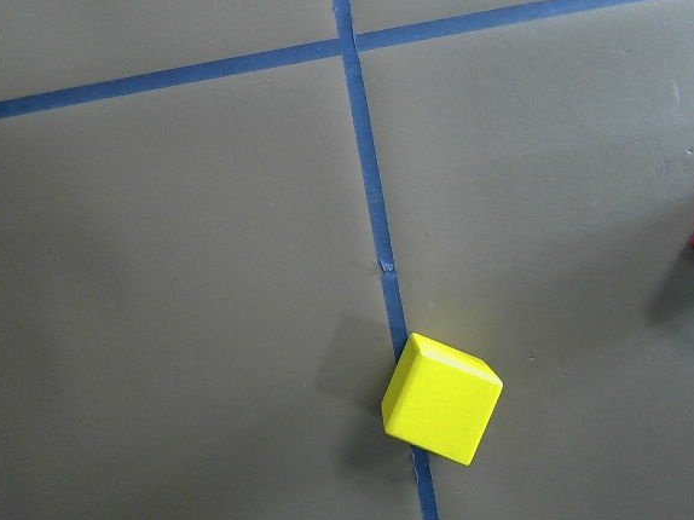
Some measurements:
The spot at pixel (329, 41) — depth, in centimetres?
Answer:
33.2 cm
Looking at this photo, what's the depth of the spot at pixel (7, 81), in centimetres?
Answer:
33.7 cm
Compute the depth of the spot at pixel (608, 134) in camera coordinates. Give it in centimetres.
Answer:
33.2 cm
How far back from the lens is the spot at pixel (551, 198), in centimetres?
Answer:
33.5 cm
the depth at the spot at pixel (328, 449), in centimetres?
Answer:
34.8 cm
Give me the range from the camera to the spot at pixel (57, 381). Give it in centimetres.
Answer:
34.9 cm
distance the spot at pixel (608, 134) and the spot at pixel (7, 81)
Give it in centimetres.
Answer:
35.9 cm
